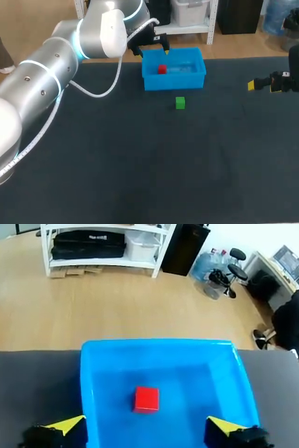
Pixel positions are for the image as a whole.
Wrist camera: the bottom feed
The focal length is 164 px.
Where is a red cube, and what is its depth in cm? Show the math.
Pixel: (145, 398)
Edges: (134, 399), (159, 400)
Apparent size = √((159 − 134)² + (400 − 399)²) = 25 px
True size ≈ 3.2 cm
Depth = focal length × true size ÷ apparent size = 164 × 3.2 ÷ 25 = 21.0 cm
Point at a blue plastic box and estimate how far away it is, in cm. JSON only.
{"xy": [154, 347], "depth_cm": 20.1}
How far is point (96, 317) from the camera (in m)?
1.182
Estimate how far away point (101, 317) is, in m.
1.192
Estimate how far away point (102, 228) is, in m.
1.233
